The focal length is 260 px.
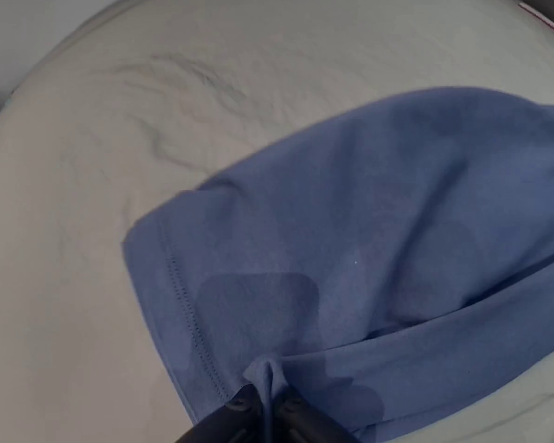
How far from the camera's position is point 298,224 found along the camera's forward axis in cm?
12.1

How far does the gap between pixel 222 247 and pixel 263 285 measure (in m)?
0.026

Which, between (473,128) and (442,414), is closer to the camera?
(442,414)

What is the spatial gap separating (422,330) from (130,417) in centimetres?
15.7

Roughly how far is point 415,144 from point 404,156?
0.044ft

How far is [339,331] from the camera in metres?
0.106

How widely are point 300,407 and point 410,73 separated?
0.249m

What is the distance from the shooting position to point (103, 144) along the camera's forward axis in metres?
0.206

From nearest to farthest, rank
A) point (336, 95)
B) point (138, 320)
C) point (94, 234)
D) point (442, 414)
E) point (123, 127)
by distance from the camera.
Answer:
point (442, 414) → point (138, 320) → point (94, 234) → point (336, 95) → point (123, 127)

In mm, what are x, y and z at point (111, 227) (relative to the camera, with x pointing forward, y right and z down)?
(156, -111, 0)

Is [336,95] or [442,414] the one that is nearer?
[442,414]

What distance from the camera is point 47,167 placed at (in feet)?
0.721

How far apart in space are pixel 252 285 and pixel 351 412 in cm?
7.4

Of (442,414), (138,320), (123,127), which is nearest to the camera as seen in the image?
(442,414)

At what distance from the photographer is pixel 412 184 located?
126 millimetres

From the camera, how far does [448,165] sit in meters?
0.133

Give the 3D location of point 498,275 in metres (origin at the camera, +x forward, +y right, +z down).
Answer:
(0.108, 0.119, 0.022)

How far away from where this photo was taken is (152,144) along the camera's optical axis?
0.186 m

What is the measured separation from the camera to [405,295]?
0.365 feet

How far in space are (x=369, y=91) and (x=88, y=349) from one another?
260mm

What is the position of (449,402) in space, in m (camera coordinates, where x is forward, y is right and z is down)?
(0.086, 0.084, 0.080)

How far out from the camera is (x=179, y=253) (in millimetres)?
121

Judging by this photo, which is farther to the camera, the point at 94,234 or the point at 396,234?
the point at 94,234
